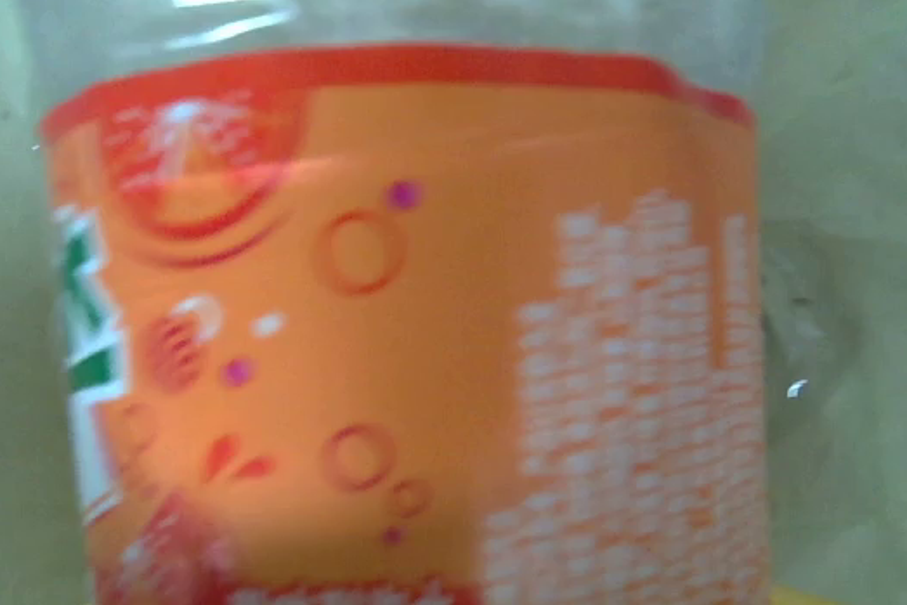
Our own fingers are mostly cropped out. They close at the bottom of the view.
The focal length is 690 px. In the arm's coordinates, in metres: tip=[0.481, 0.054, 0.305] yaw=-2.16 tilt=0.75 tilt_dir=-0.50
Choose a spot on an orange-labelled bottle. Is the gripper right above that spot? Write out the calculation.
Orange-labelled bottle: pixel (404, 383)
Going straight down, the gripper lands at: (461, 596)
Error right in the image ≈ 0.000 m
Error up in the image ≈ 0.018 m
Image right, in the arm's axes = (cos(yaw), sin(yaw)) = (cos(-2.16), sin(-2.16)) = (-0.556, -0.831)
Image up, in the arm's axes = (-sin(yaw), cos(yaw)) = (0.831, -0.556)
Move = error right × image right + error up × image up = 0.000 × (-0.556, -0.831) + 0.018 × (0.831, -0.556) = (0.015, -0.010) m
Goal = tip + move = (0.481, 0.054) + (0.015, -0.010) = (0.496, 0.044) m
Length of the move = √(0.015² + (-0.010)²) = 0.018 m
Lined up (within 0.02 m)? 0.018 < 0.02, so yes
